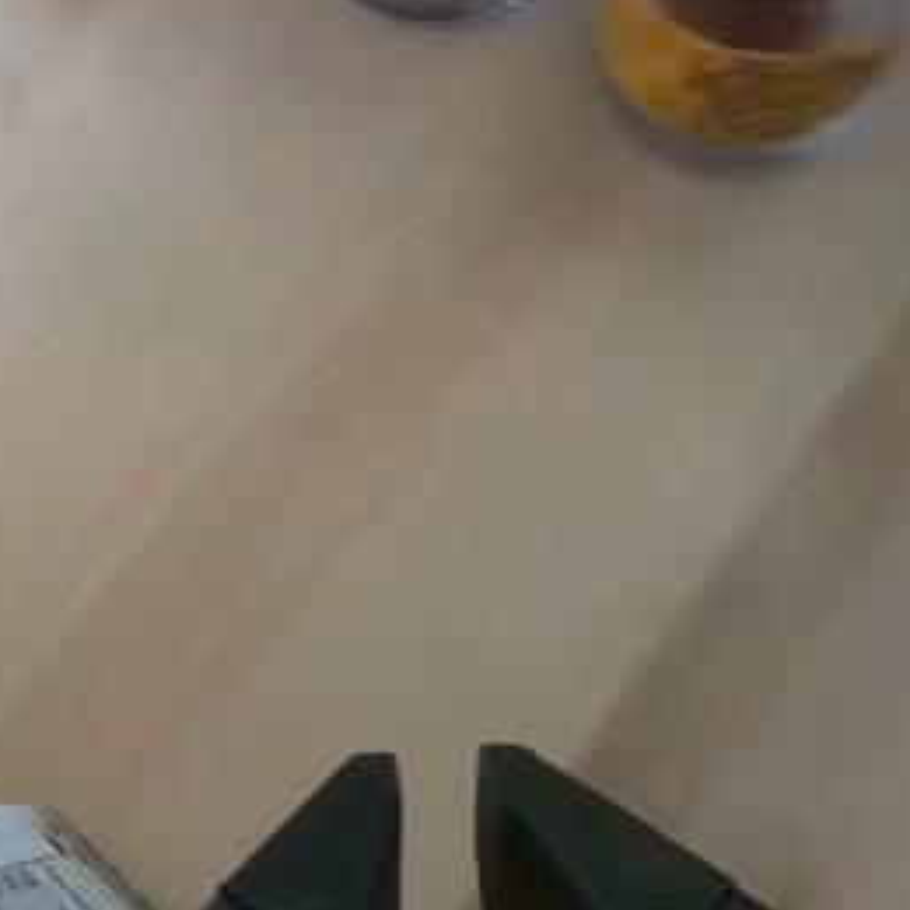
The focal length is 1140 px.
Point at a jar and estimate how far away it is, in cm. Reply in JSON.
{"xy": [743, 47], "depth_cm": 13.6}
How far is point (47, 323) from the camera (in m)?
0.169
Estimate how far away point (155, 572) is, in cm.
16.1
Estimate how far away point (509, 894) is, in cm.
9.0
